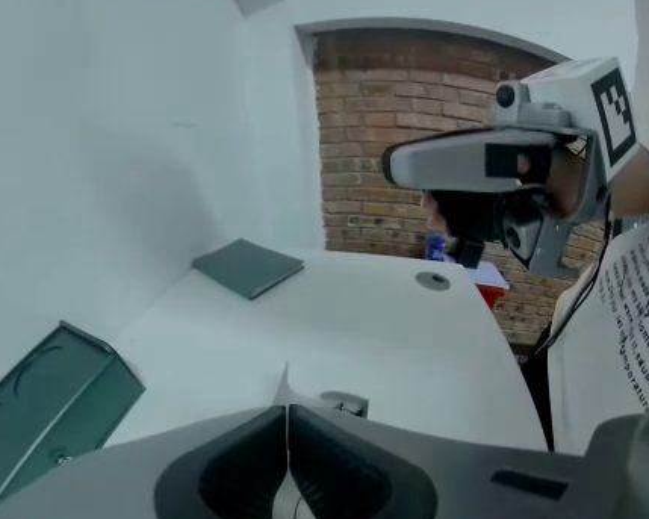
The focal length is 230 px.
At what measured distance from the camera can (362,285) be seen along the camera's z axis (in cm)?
44.6

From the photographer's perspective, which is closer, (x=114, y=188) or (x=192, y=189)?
(x=114, y=188)

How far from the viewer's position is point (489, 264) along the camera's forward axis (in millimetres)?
1003

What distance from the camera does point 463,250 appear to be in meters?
0.95

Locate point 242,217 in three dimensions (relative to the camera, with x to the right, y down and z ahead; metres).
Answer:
(-0.271, -0.149, 0.738)

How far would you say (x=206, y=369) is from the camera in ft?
0.82

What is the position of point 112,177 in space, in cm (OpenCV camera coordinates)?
(-33.6, -15.0, 27.4)

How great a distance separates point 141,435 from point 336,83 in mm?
1205

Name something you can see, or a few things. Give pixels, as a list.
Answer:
- green case [37,416]

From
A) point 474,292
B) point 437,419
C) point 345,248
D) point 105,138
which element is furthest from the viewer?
point 345,248

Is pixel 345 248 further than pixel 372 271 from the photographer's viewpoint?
Yes

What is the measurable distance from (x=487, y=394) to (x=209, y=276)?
0.52m

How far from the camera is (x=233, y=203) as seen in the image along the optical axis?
67.3cm

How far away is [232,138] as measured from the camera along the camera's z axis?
0.63 meters

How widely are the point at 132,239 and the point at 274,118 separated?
2.121ft

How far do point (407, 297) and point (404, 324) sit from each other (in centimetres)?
7.9

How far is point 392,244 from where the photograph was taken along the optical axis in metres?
1.12

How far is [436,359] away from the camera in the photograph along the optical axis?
0.28 m
